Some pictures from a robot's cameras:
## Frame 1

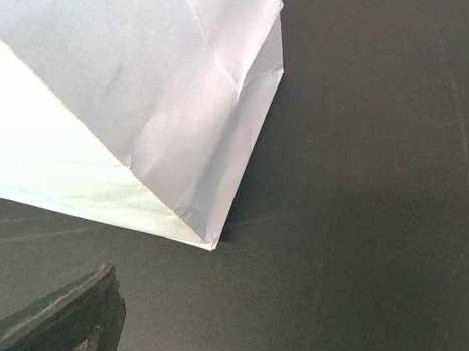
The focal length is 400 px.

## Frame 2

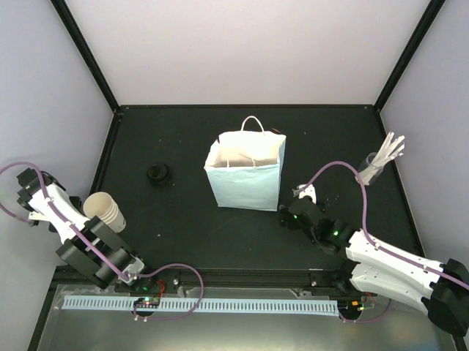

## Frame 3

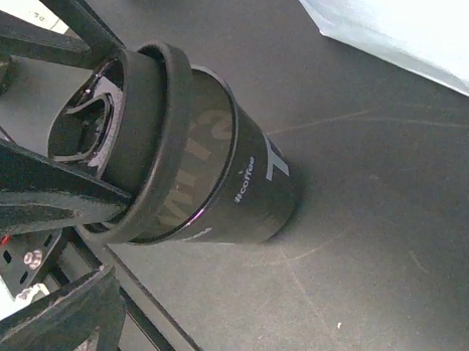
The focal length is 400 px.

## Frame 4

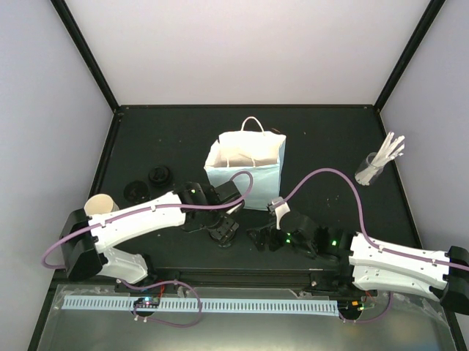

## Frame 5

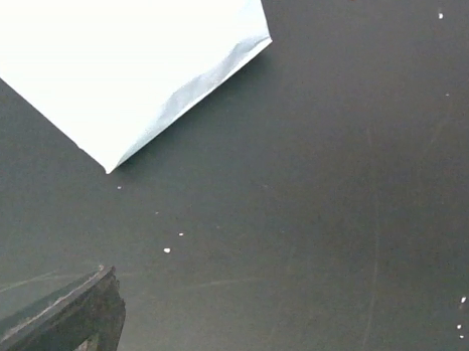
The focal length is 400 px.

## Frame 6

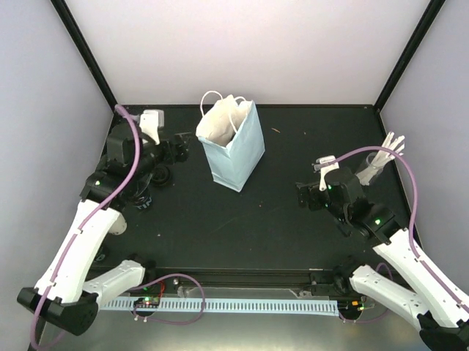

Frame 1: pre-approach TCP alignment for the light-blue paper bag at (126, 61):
45mm left / 49mm up.
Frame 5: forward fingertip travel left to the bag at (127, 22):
241mm.
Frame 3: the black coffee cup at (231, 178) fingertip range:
81mm.
